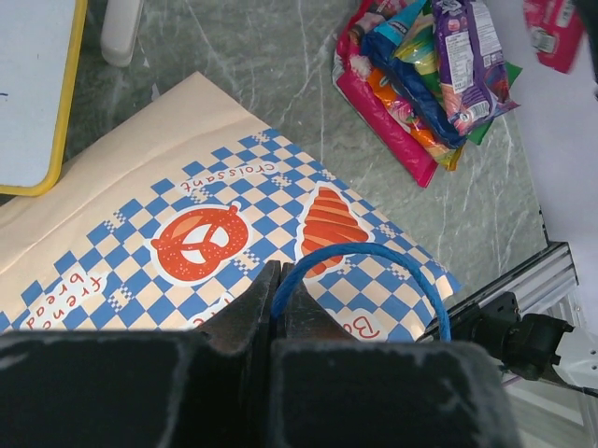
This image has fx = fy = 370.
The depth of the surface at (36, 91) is 10.1 inches.
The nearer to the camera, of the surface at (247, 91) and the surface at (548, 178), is the surface at (247, 91).
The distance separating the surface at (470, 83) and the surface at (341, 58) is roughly 6.6 inches.
